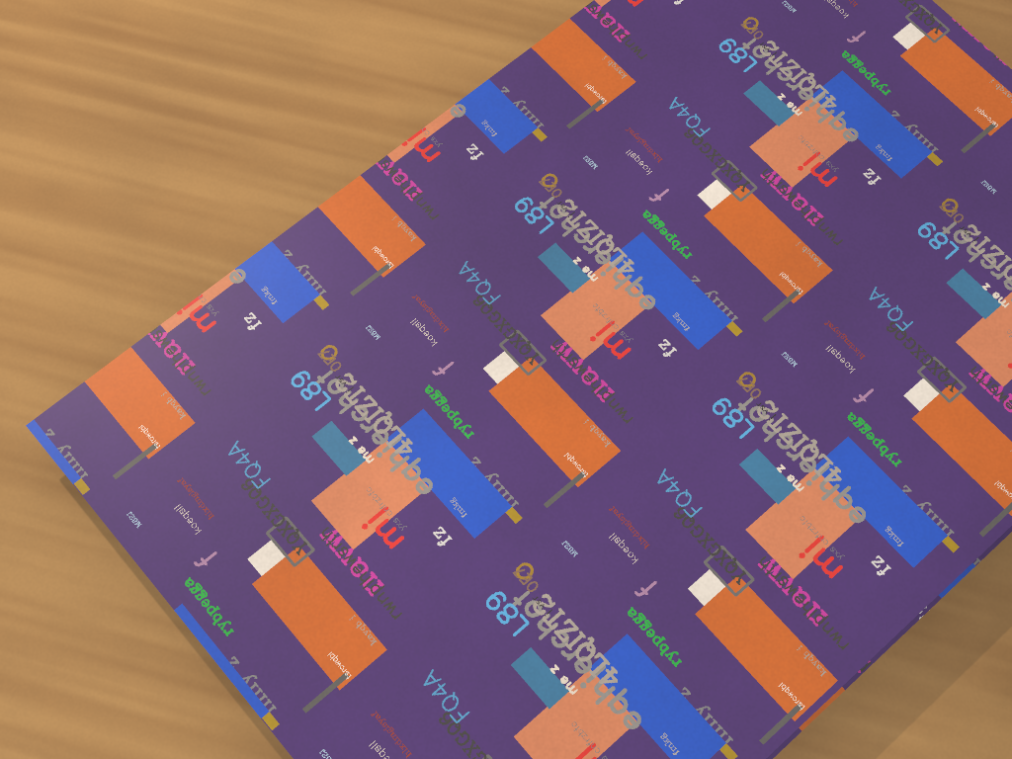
- What distance separates the spot at [553, 58] from the camera?
[A] 109 centimetres [B] 64 centimetres [C] 37 centimetres
- [C]
- How far off is the spot at [872, 553] from whoever took this picture?
[A] 33 centimetres [B] 48 centimetres [C] 15 centimetres [D] 22 centimetres
- [A]
- I'm wondering how far the spot at [553, 58] is from the spot at [189, 746].
[A] 19 centimetres [B] 13 centimetres
- [A]
- Please tell me the depth of the spot at [673, 310] as seen from the camera.
[A] 35 centimetres [B] 17 centimetres [C] 148 centimetres [D] 72 centimetres
- [A]
